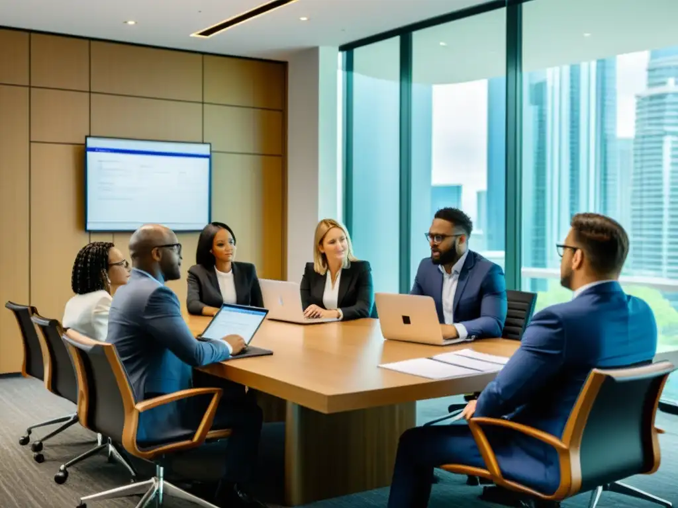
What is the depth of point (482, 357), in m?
3.908
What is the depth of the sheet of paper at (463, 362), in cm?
373.2
